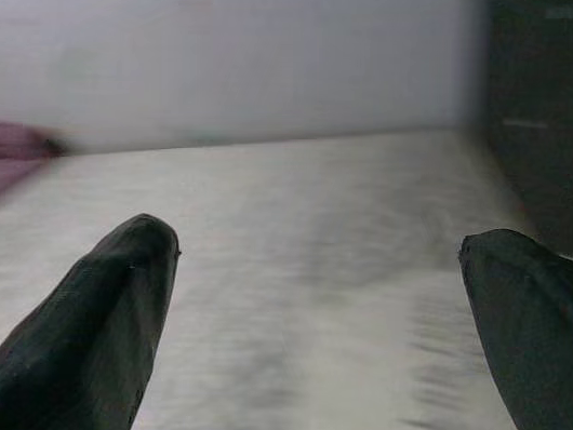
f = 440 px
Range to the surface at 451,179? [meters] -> Somewhere near 0.969 m.
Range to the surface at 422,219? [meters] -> Somewhere near 0.857 m.
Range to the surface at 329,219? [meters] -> Somewhere near 0.889 m.
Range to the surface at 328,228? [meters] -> Somewhere near 0.864 m.
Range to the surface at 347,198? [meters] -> Somewhere near 0.949 m.
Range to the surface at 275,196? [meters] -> Somewhere near 0.998 m.
